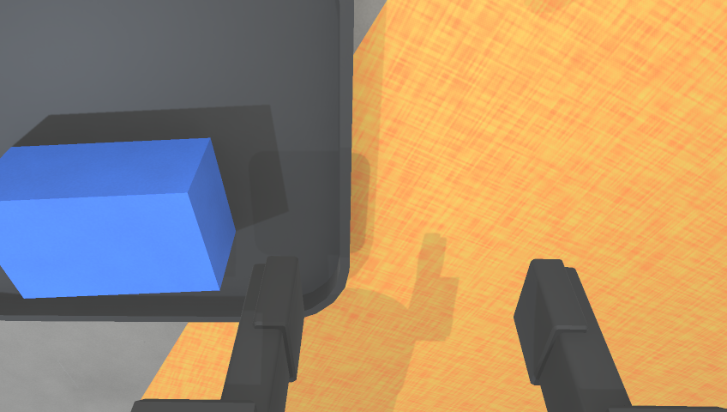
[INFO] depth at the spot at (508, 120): 7.5 inches.
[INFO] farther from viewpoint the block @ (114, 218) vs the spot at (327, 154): The spot at (327, 154).
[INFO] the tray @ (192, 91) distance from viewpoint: 7.0 inches.
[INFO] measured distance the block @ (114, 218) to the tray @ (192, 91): 2.0 inches.
